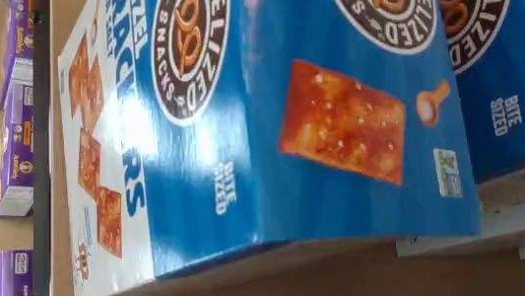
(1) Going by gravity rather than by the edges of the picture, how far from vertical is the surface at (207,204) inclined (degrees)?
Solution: 1 deg.
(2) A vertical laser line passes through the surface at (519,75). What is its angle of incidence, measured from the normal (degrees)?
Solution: 86 deg.
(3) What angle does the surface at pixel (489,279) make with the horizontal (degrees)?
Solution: 0 deg.
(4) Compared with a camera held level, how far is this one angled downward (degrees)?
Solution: 56 deg.
